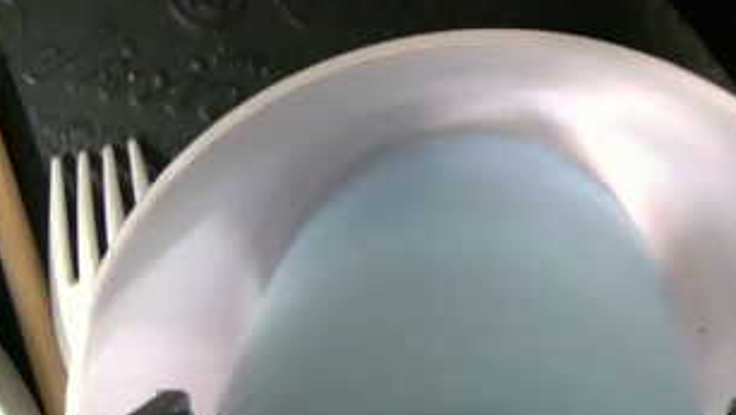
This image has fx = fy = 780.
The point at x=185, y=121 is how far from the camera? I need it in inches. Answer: About 6.1 inches.
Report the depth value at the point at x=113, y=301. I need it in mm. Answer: Somewhere near 116 millimeters.
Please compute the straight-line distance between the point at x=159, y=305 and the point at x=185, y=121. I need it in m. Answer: Estimated: 0.045 meters.
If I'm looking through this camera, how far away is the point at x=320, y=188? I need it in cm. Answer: The depth is 12.3 centimeters.
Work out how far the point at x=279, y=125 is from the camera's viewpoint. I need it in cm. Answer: It's 11.0 centimeters away.
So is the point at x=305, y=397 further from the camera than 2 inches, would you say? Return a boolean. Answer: True
